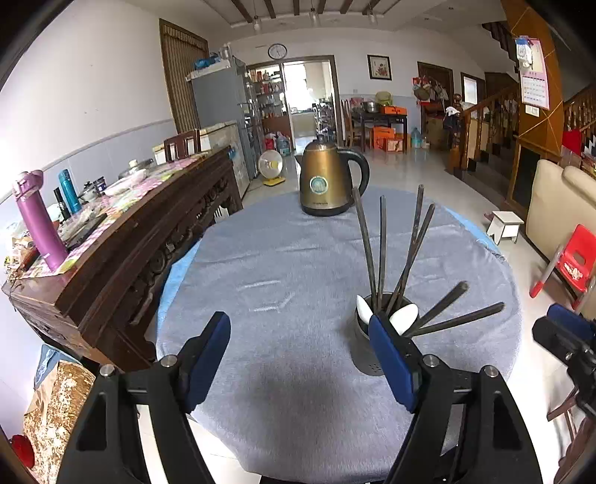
camera-to-spot at (x=166, y=190) distance:
0.5 m
dist the spot at (x=463, y=185) to the spot at (x=166, y=190):
3.2 m
depth at the spot at (x=471, y=124):
2.0 m
Euclidean distance the spot at (x=166, y=216) to the spot at (x=273, y=158):
2.3 m
camera range to the spot at (x=426, y=182):
2.4 m
lens-to-spot at (x=273, y=158) distance:
2.6 m
